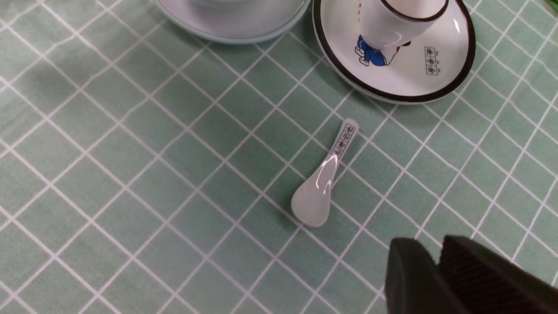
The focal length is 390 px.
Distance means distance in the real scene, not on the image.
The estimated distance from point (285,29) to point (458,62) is 7.9 inches.
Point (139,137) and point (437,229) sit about 12.1 inches from each other.
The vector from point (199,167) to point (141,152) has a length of 2.1 inches.
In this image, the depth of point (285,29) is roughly 16.2 inches.
